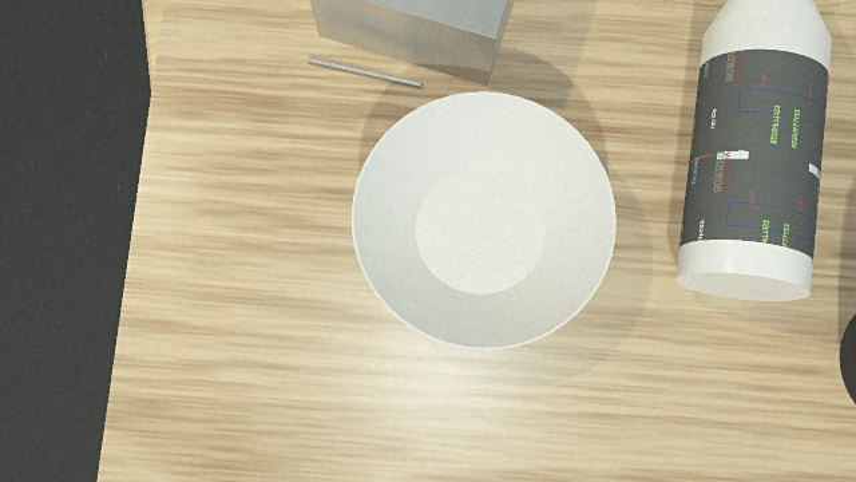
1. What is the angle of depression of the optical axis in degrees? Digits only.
78
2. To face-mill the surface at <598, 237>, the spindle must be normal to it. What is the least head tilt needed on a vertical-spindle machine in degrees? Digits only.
46
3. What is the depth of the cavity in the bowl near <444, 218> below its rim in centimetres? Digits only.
3
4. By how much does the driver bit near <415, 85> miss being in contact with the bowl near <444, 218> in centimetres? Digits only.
4
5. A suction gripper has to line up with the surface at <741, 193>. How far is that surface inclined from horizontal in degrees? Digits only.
24
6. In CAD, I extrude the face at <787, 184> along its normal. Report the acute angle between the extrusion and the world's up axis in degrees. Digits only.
13
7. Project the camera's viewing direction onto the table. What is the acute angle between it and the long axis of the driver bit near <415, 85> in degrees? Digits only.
78
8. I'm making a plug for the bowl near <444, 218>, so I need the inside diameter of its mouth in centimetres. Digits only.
12
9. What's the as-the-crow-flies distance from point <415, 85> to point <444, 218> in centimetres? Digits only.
7
